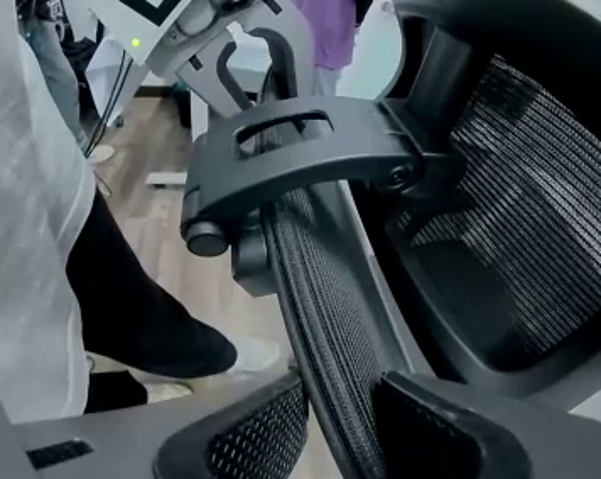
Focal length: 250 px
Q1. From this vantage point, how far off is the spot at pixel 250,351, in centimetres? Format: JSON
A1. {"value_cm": 83.6}

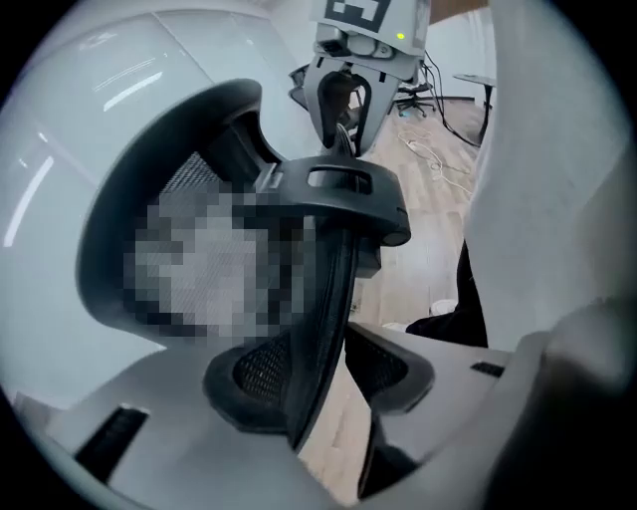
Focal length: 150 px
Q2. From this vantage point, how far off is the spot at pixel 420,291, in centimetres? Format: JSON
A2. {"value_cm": 73.5}

